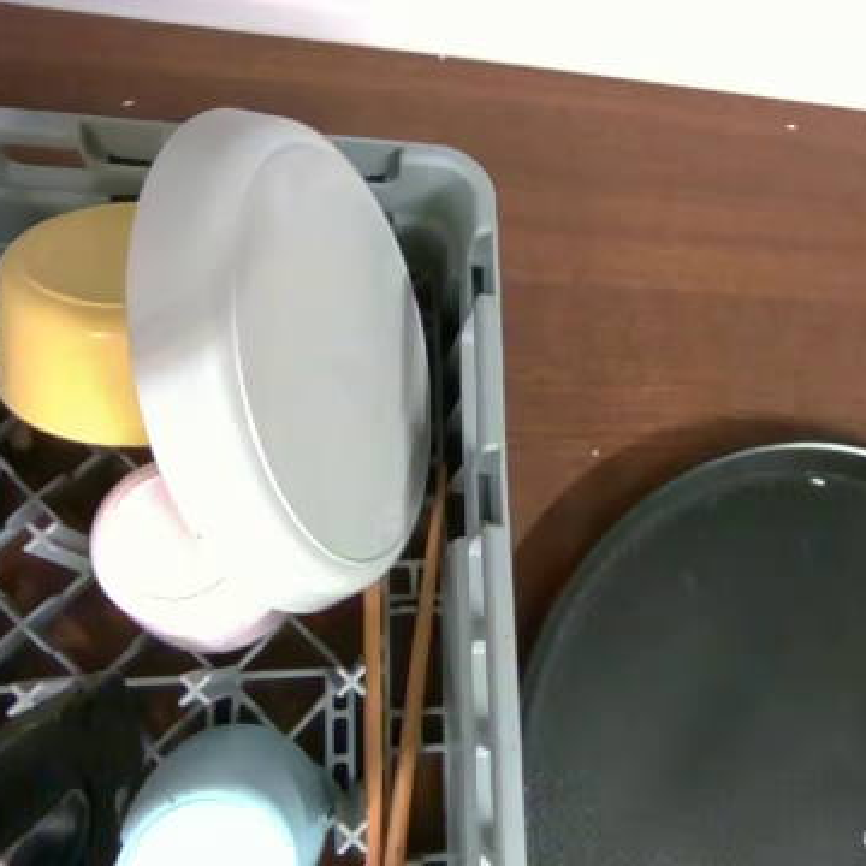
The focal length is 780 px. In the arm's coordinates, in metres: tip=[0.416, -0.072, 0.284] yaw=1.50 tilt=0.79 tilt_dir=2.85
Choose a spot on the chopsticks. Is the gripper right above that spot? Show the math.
Chopsticks: at (412, 701)
Going straight down, the gripper lands at: (389, 687)
Offset right in the image ≈ 0.011 m
Offset up in the image ≈ -0.005 m
Image right, in the arm's axes = (cos(yaw), sin(yaw)) = (cos(1.50), sin(1.50)) = (0.071, 0.997)
Image up, in the arm's axes = (-sin(yaw), cos(yaw)) = (-0.997, 0.071)
Move = offset right * image right + offset up * image up = 0.011 * (0.071, 0.997) + (-0.005) * (-0.997, 0.071) = (0.006, 0.011) m
Target = tip + move = (0.416, -0.072) + (0.006, 0.011) = (0.422, -0.061) m
Length of the move = sqrt(0.006^2 + 0.011^2) = 0.013 m
Lined up (within 0.02 m)? 0.013 < 0.02, so yes
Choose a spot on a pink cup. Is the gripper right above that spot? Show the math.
Pink cup: at (152, 578)
Going straight down, the gripper lands at: (389, 687)
Offset right in the image ≈ -0.085 m
Offset up in the image ≈ 0.035 m
Image right, in the arm's axes = (cos(yaw), sin(yaw)) = (cos(1.50), sin(1.50)) = (0.071, 0.997)
Image up, in the arm's axes = (-sin(yaw), cos(yaw)) = (-0.997, 0.071)
Move = offset right * image right + offset up * image up = -0.085 * (0.071, 0.997) + 0.035 * (-0.997, 0.071) = (-0.041, -0.082) m
Target = tip + move = (0.416, -0.072) + (-0.041, -0.082) = (0.375, -0.154) m
Length of the move = sqrt((-0.041)^2 + (-0.082)^2) = 0.092 m
Lined up (within 0.02 m)? 0.092 >= 0.02, so no
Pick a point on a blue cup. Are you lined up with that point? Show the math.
Blue cup: at (224, 807)
Going straight down, the gripper lands at: (389, 687)
Offset right in the image ≈ -0.054 m
Offset up in the image ≈ -0.036 m
Image right, in the arm's axes = (cos(yaw), sin(yaw)) = (cos(1.50), sin(1.50)) = (0.071, 0.997)
Image up, in the arm's axes = (-sin(yaw), cos(yaw)) = (-0.997, 0.071)
Move = offset right * image right + offset up * image up = -0.054 * (0.071, 0.997) + (-0.036) * (-0.997, 0.071) = (0.032, -0.056) m
Target = tip + move = (0.416, -0.072) + (0.032, -0.056) = (0.448, -0.128) m
Length of the move = sqrt(0.032^2 + (-0.056)^2) = 0.064 m
Lined up (within 0.02 m)? 0.064 >= 0.02, so no
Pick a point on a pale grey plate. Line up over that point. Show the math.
Pale grey plate: at (287, 362)
Going straight down, the gripper lands at: (389, 687)
Offset right in the image ≈ -0.045 m
Offset up in the image ≈ 0.097 m
Image right, in the arm's axes = (cos(yaw), sin(yaw)) = (cos(1.50), sin(1.50)) = (0.071, 0.997)
Image up, in the arm's axes = (-sin(yaw), cos(yaw)) = (-0.997, 0.071)
Move = offset right * image right + offset up * image up = -0.045 * (0.071, 0.997) + 0.097 * (-0.997, 0.071) = (-0.100, -0.038) m
Target = tip + move = (0.416, -0.072) + (-0.100, -0.038) = (0.316, -0.110) m
Length of the move = sqrt((-0.100)^2 + (-0.038)^2) = 0.107 m
Lined up to begin with (within 0.02 m)? 0.107 >= 0.02, so no
